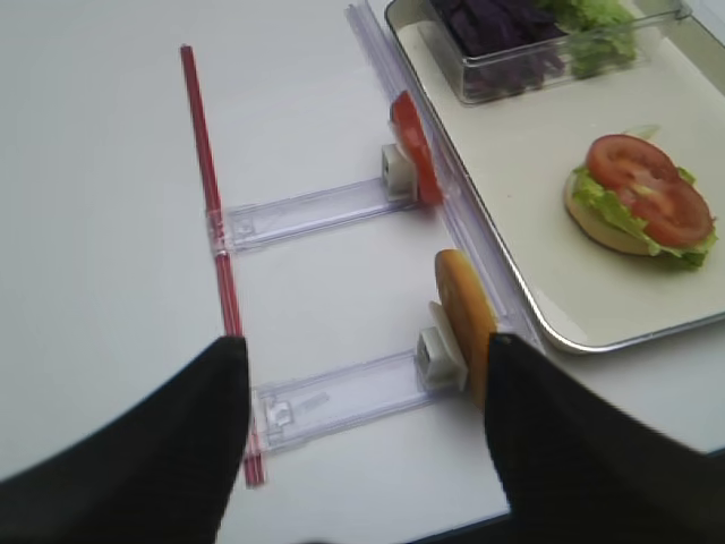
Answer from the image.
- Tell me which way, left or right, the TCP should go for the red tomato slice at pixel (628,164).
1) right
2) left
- 1) right
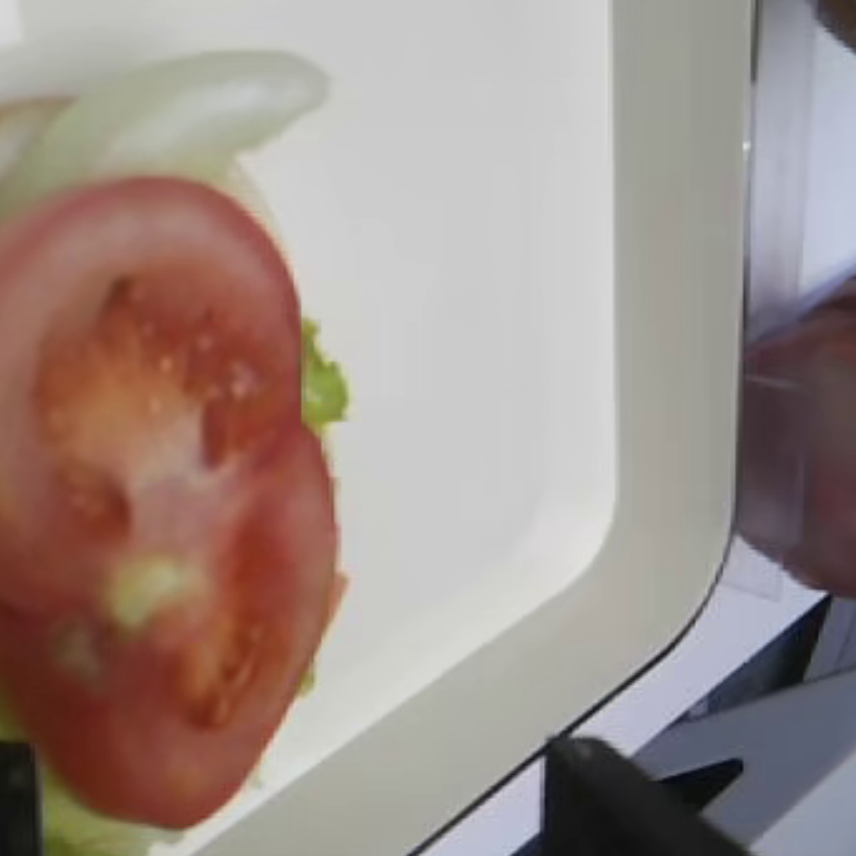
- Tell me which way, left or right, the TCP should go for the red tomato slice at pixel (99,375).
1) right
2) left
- 2) left
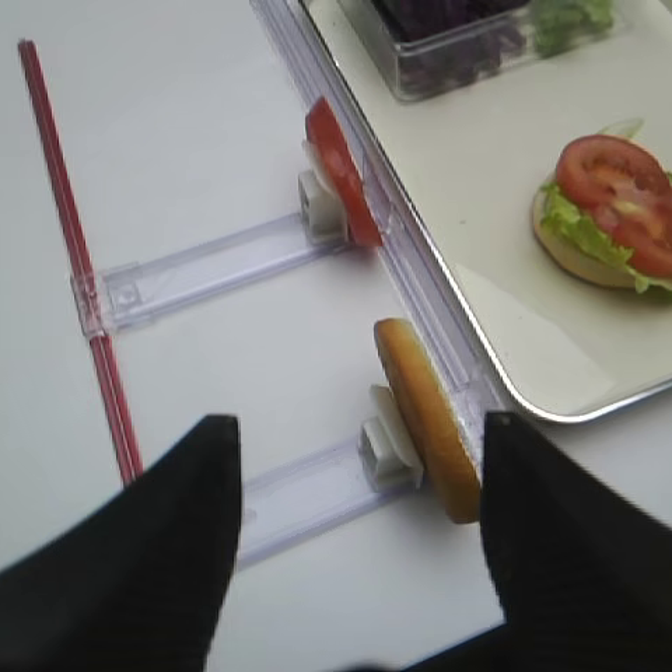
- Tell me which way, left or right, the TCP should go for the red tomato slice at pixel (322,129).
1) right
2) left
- 2) left
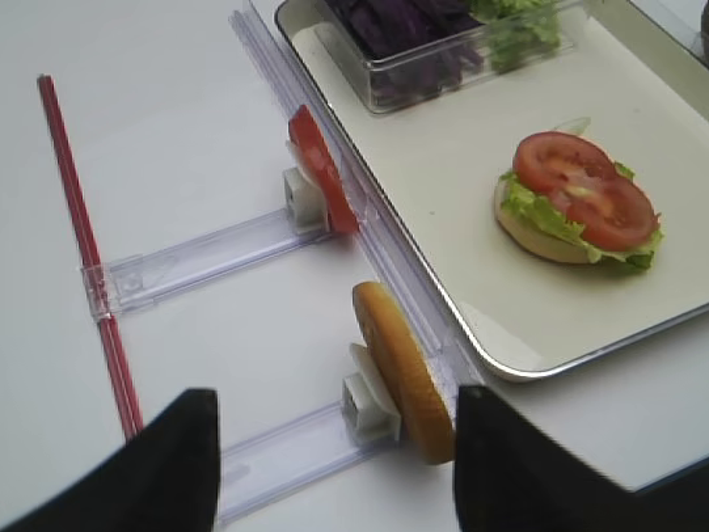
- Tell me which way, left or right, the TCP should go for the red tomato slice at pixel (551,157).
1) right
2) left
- 1) right
